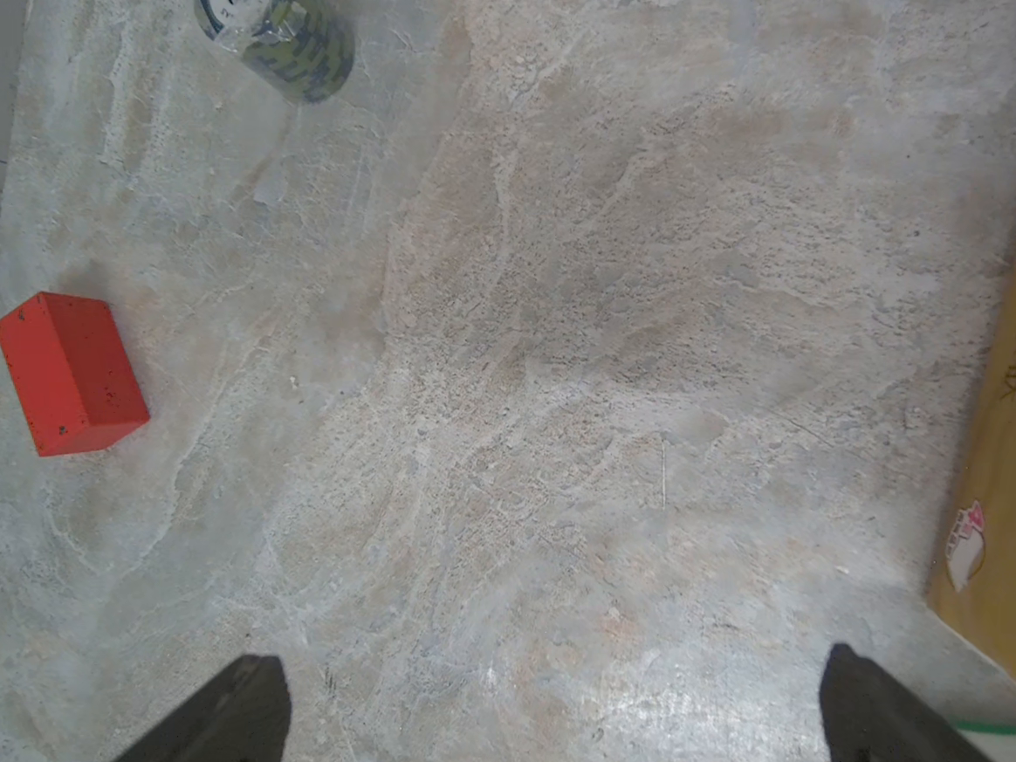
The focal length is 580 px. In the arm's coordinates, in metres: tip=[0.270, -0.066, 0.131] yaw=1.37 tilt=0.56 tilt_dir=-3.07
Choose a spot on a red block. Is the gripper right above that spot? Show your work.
Red block: pixel (70, 373)
Where the gripper would land: (614, 512)
Gap right in the image ≈ -0.213 m
Gap up in the image ≈ 0.049 m
Image right, in the arm's axes = (cos(yaw), sin(yaw)) = (cos(1.37), sin(1.37)) = (0.199, 0.980)
Image up, in the arm's axes = (-sin(yaw), cos(yaw)) = (-0.980, 0.199)
Move = gap right · image right + gap up · image up = -0.213 · (0.199, 0.980) + 0.049 · (-0.980, 0.199) = (-0.090, -0.199) m
Goal = tip + move = (0.270, -0.066) + (-0.090, -0.199) = (0.180, -0.265) m
Distance to move = √((-0.090)² + (-0.199)²) = 0.218 m
Lined up (within 0.02 m)? 0.218 ≥ 0.02, so no
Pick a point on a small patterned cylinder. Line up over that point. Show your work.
Small patterned cylinder: pixel (272, 12)
Where the gripper would land: (614, 512)
Gap right in the image ≈ -0.113 m
Gap up in the image ≈ 0.166 m
Image right, in the arm's axes = (cos(yaw), sin(yaw)) = (cos(1.37), sin(1.37)) = (0.199, 0.980)
Image up, in the arm's axes = (-sin(yaw), cos(yaw)) = (-0.980, 0.199)
Move = gap right · image right + gap up · image up = -0.113 · (0.199, 0.980) + 0.166 · (-0.980, 0.199) = (-0.185, -0.078) m
Goal = tip + move = (0.270, -0.066) + (-0.185, -0.078) = (0.085, -0.144) m
Distance to move = √((-0.185)² + (-0.078)²) = 0.201 m
Lined up already (within 0.02 m)? 0.201 ≥ 0.02, so no
